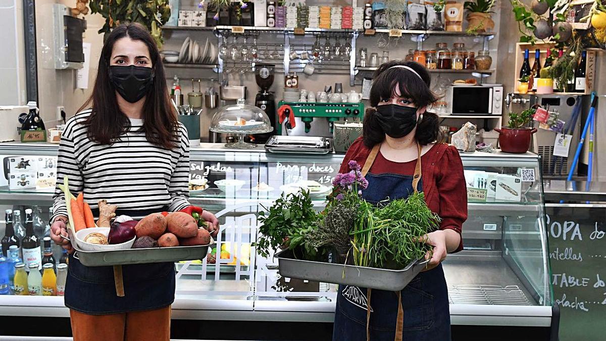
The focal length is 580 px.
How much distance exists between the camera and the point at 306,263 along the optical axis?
1.70m

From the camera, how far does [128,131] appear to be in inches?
76.3

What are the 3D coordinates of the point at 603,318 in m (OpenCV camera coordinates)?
(1.64, 0.80, 3.15)

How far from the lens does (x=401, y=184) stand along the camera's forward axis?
1903mm

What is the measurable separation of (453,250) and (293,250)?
20.5 inches

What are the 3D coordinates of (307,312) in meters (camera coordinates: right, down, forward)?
(0.02, 0.62, 2.53)

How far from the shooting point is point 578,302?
3.17 meters

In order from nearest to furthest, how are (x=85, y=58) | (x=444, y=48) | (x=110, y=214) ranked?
(x=110, y=214)
(x=85, y=58)
(x=444, y=48)

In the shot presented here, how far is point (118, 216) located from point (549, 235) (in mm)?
2367

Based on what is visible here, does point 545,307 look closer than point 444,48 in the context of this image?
Yes

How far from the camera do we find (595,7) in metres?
3.70

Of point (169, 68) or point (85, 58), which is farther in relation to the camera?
point (169, 68)

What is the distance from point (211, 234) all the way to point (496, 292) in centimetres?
152

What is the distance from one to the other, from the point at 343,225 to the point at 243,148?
153 cm

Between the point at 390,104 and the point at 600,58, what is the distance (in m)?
4.22

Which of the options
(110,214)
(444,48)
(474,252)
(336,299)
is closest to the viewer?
(110,214)

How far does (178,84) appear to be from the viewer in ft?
22.8

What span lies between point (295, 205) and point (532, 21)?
296cm

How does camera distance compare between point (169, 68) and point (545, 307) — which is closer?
point (545, 307)

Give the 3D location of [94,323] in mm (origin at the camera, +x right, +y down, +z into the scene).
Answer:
(-672, 494, 1864)

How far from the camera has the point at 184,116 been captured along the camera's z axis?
10.6 ft

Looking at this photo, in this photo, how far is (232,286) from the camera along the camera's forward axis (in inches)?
105

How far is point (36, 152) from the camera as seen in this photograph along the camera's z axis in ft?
9.95
